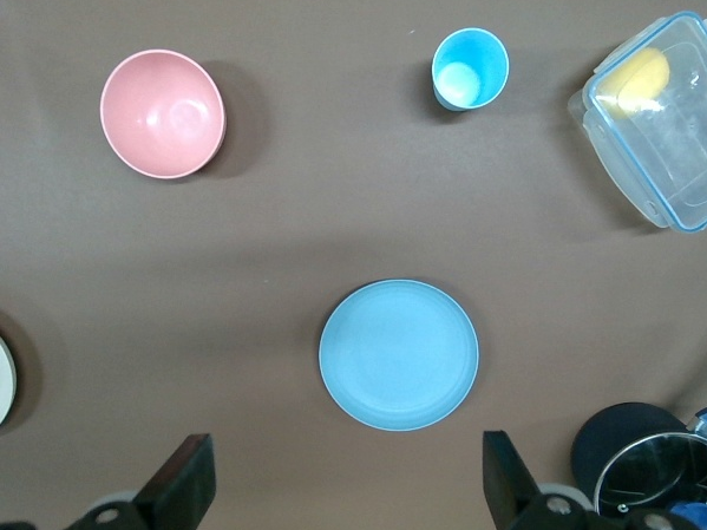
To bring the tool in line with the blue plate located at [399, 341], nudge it right.
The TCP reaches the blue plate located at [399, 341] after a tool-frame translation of 0.039 m right, 0.078 m down and 0.417 m forward.
